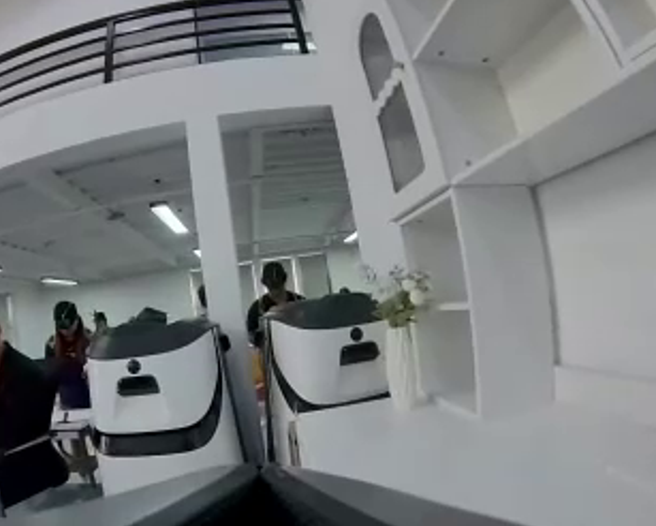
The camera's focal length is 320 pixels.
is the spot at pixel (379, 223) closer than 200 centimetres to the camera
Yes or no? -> Yes.
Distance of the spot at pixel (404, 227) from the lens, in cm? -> Approximately 95.8 centimetres.
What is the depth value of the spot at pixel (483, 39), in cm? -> Approximately 67.5 centimetres.
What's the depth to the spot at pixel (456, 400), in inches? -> Approximately 30.3 inches.
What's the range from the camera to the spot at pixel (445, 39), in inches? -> Approximately 26.5 inches.
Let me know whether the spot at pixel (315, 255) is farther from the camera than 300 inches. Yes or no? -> No.
